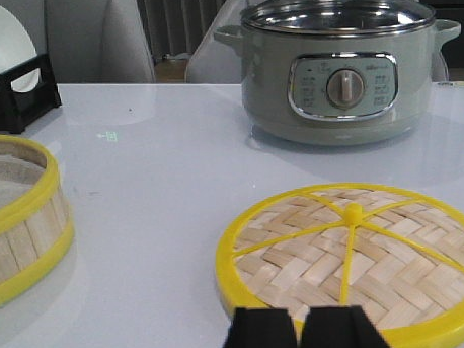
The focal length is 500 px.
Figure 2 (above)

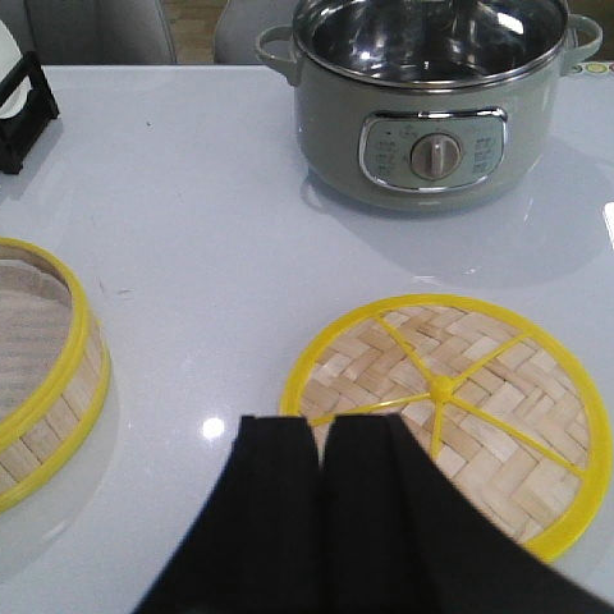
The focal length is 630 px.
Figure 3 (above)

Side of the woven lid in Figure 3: right.
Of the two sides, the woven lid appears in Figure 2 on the right.
